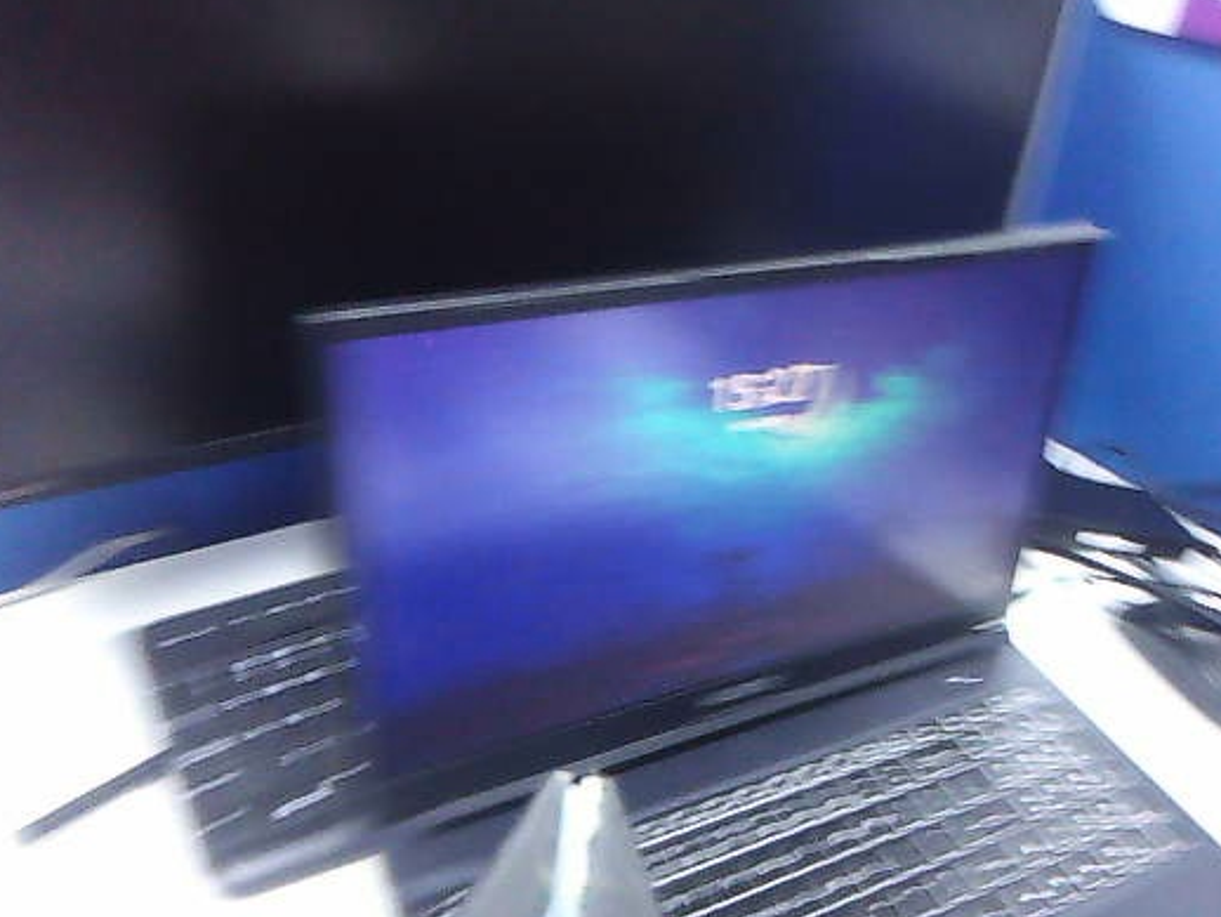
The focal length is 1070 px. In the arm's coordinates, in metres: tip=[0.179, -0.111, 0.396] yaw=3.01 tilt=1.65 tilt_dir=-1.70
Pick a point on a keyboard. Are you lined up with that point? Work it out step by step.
Keyboard: at (272, 746)
Spot straight below the gripper: below the picture
Gap right in the picture ≈ -0.156 m
Gap up in the picture ≈ 0.289 m
Picture right, in the arm's axes = (cos(yaw), sin(yaw)) = (cos(3.01), sin(3.01)) = (-0.991, 0.131)
Picture up, in the arm's axes = (-sin(yaw), cos(yaw)) = (-0.131, -0.991)
Move = gap right × picture right + gap up × picture up = -0.156 × (-0.991, 0.131) + 0.289 × (-0.131, -0.991) = (0.117, -0.307) m
Target = tip + move = (0.179, -0.111) + (0.117, -0.307) = (0.296, -0.418) m
Length of the move = √(0.117² + (-0.307)²) = 0.329 m
Lined up (within 0.02 m)? 0.329 ≥ 0.02, so no
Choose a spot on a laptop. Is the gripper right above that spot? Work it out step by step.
Laptop: at (687, 524)
Spot straight below the gripper: below the picture
Gap right in the picture ≈ 0.019 m
Gap up in the picture ≈ 0.312 m
Picture right, in the arm's axes = (cos(yaw), sin(yaw)) = (cos(3.01), sin(3.01)) = (-0.991, 0.131)
Picture up, in the arm's axes = (-sin(yaw), cos(yaw)) = (-0.131, -0.991)
Move = gap right × picture right + gap up × picture up = 0.019 × (-0.991, 0.131) + 0.312 × (-0.131, -0.991) = (-0.060, -0.307) m
Target = tip + move = (0.179, -0.111) + (-0.060, -0.307) = (0.119, -0.418) m
Length of the move = √((-0.060)² + (-0.307)²) = 0.313 m
Lined up (within 0.02 m)? 0.313 ≥ 0.02, so no
